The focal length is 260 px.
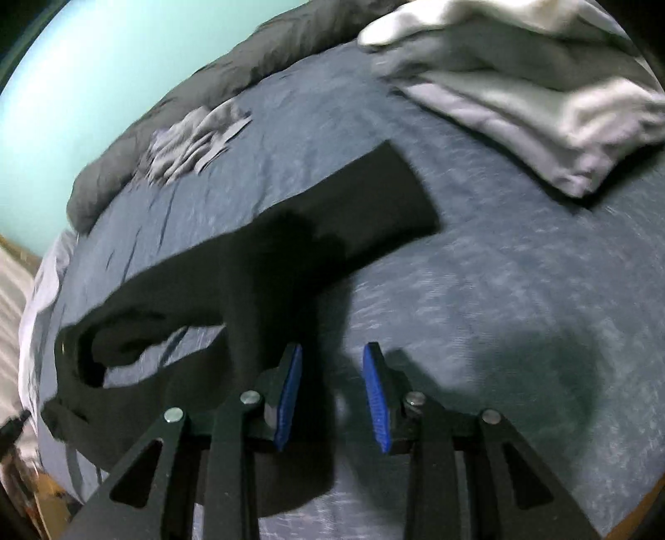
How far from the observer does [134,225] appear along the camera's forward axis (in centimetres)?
46.9

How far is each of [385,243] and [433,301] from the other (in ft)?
0.178

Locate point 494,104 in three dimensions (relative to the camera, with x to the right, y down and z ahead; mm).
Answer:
(115, -129, 120)

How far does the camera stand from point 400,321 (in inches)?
5.78

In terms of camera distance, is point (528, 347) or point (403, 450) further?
point (528, 347)

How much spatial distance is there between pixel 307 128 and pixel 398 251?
0.278 metres

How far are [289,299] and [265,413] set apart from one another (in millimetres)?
94

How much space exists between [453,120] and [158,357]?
428 mm

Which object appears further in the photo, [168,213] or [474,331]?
[168,213]

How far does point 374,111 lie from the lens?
0.939ft

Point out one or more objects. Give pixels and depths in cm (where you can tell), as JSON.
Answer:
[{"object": "bedspread", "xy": [499, 291], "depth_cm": 12.6}, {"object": "trousers", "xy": [258, 270], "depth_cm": 16.0}, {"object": "pale folded blanket", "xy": [541, 104]}]

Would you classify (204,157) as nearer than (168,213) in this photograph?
No

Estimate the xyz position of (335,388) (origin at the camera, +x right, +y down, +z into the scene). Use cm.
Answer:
(0.2, 6.1, 14.2)

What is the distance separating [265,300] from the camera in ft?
0.503

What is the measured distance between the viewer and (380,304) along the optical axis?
15.8cm

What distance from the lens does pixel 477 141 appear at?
0.189 meters

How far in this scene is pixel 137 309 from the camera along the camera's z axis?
23.5 cm

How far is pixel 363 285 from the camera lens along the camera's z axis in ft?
0.559
